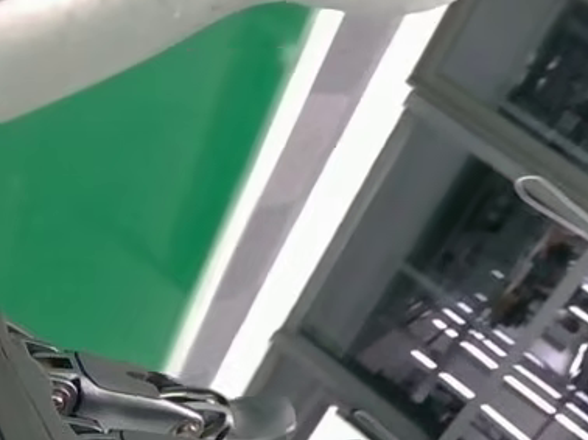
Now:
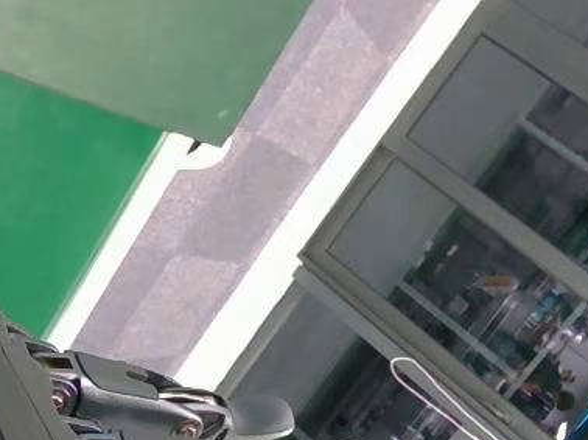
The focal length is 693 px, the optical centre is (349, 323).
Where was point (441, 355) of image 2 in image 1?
[567, 169]
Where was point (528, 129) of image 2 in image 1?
out of view
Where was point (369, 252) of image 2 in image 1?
[479, 68]
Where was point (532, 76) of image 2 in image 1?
out of view
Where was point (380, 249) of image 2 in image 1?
[491, 63]
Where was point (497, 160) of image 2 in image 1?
out of view
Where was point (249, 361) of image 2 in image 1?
[363, 199]
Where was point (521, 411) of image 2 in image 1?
out of view
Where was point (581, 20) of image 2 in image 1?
out of view
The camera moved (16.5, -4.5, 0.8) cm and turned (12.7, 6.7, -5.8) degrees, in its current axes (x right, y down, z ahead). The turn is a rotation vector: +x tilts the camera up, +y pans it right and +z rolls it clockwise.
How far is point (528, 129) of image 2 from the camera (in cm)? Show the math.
Same point in image 1: out of view, so can't triangulate
Depth by eye ≈ 268.4 cm
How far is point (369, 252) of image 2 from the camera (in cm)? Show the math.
Same point in image 1: (479, 68)
Lens distortion: small
With the camera's turn undone = (479, 68) rotated by (-12.7, -6.7, 5.8) degrees = (408, 244)
Disparity in x = 408 − 369 = 39 px
Pixels from centre = 408 − 349 = 59 px
Depth = (focal length × move right − pixels from centre × move ahead) ÷ disparity = (693 × 16.5 − 59 × 0.8) ÷ 39 = (11434.5 − 47.2) ÷ 39 = 11387.3 ÷ 39 = 292.0 cm
